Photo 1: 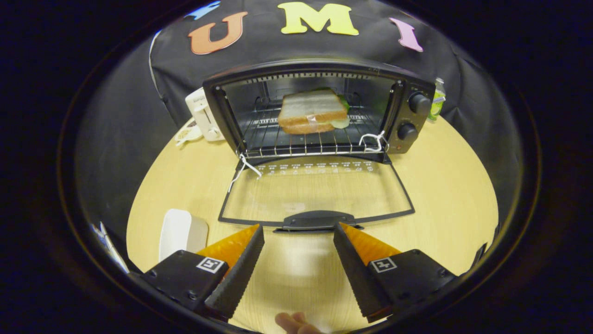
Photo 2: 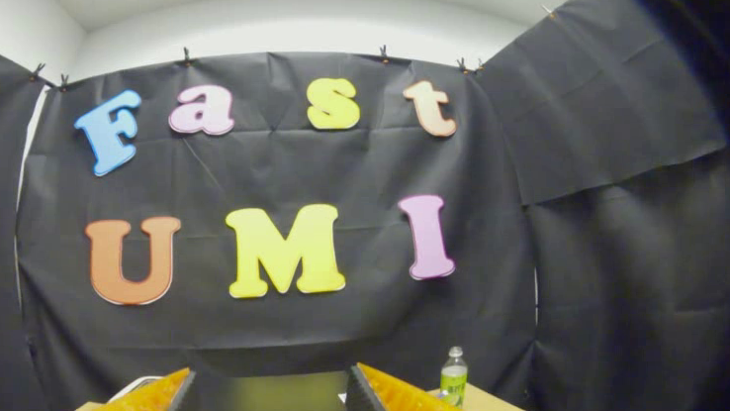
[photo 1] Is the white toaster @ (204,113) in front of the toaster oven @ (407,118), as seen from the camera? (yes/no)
No.
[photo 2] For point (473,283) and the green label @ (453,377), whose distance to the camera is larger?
point (473,283)
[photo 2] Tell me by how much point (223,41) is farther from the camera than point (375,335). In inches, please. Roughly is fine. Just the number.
17
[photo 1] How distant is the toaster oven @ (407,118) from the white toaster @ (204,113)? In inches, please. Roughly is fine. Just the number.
15
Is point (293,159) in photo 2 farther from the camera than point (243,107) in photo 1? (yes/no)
Yes.
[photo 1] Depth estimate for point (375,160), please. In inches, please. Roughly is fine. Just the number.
9
